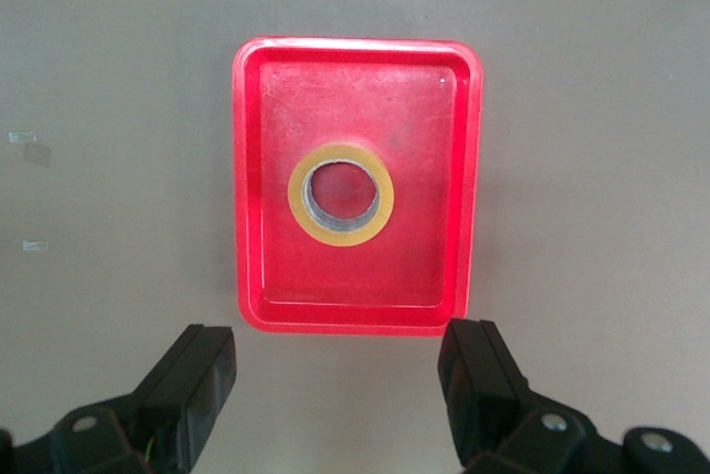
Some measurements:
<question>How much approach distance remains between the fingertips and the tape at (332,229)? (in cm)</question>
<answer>roughly 35.3 centimetres</answer>
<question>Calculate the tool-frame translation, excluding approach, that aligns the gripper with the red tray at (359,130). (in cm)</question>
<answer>right 0.1 centimetres, up 7.4 centimetres</answer>
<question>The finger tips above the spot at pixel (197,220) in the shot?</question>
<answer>no</answer>
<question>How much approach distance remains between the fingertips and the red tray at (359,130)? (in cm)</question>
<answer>roughly 38.7 centimetres</answer>
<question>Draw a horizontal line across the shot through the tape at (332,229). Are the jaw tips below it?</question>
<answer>yes</answer>
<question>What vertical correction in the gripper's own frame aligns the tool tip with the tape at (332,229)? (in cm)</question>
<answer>down 3.3 centimetres</answer>
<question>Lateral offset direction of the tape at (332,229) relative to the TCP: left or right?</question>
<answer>left</answer>
